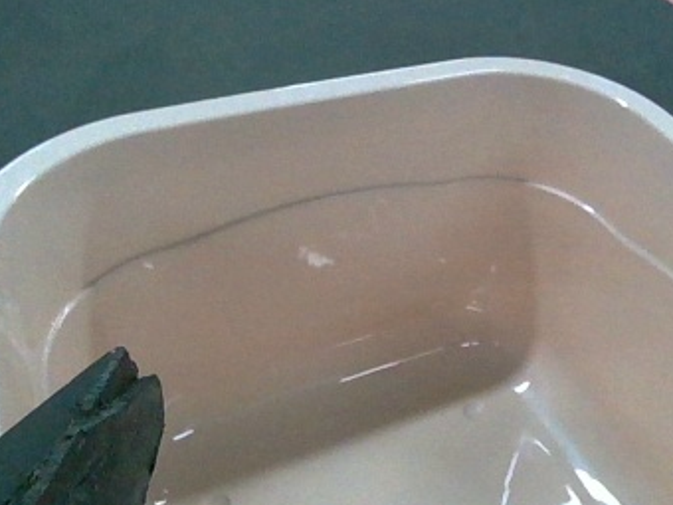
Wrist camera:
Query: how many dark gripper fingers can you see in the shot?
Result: just one
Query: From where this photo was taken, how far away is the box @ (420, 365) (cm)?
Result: 36.4 centimetres
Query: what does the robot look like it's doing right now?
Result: It seems to be holding its gripper over an open plastic container, maybe to drop something in or pick something out.
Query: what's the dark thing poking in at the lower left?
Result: worn black gripper fingertip
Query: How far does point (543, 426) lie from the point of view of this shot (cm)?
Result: 34.9 centimetres
